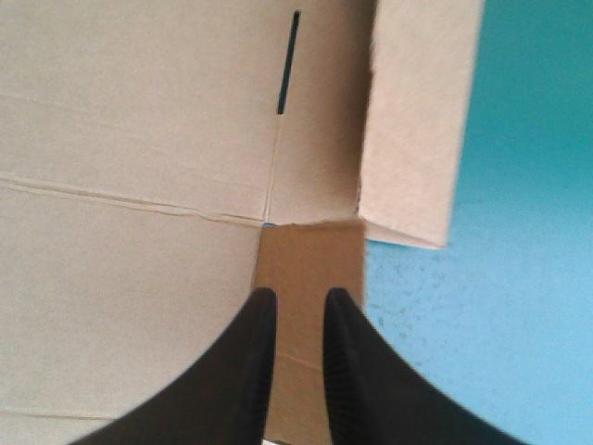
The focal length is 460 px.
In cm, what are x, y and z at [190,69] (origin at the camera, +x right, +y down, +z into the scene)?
(-6.1, -7.6, 26.5)

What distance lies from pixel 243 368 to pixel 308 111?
0.222 meters

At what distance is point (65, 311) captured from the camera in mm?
236

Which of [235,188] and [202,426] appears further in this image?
[235,188]

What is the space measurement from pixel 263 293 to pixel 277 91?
188 millimetres

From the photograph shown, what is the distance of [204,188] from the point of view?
26.2 cm

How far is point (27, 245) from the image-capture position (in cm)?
23.2

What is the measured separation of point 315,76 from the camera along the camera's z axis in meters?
0.288

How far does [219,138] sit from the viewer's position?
267mm

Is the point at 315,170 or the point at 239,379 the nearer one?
the point at 239,379

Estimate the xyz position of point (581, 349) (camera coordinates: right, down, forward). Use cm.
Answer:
(20.3, 10.6, 32.9)

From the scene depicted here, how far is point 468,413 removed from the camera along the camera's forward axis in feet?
0.226

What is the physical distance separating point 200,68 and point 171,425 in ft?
0.770

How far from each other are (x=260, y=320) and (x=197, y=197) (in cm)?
17.1

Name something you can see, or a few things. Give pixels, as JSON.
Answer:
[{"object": "raised wall", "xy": [417, 120]}]

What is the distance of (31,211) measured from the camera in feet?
0.767

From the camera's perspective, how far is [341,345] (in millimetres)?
91
